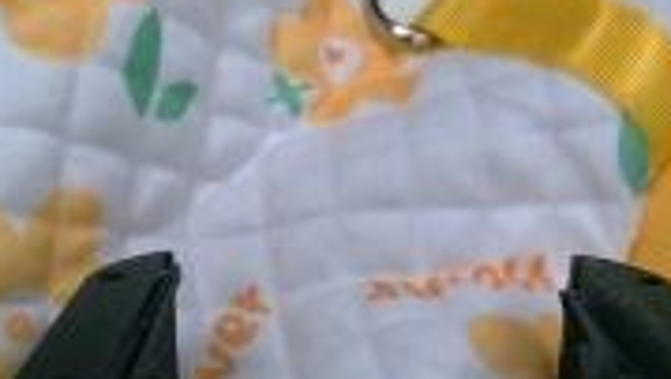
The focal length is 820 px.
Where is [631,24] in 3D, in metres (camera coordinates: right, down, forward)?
(0.044, -0.024, 0.128)

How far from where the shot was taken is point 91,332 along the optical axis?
0.255ft

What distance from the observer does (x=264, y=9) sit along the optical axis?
0.13 meters

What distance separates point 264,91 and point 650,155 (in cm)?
5.7

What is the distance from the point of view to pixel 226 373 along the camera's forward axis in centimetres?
9.7

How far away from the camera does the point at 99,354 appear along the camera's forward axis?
0.07 m

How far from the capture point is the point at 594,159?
110mm

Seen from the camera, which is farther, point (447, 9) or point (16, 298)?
point (447, 9)

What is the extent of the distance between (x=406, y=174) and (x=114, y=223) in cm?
3.9

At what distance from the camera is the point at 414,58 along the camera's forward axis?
0.446 feet

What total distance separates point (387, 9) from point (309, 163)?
1.46 inches

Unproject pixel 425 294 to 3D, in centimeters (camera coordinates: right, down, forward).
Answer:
(1.1, 1.3, 10.1)

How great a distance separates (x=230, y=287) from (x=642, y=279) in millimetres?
50

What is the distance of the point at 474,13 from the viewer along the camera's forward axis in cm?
13.7

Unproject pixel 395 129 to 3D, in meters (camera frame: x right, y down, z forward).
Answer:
(0.008, -0.008, 0.119)

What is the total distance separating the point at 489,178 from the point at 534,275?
14 mm

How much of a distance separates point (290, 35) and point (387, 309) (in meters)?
0.05

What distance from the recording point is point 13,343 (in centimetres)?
9.5

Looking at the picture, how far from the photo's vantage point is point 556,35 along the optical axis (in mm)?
127
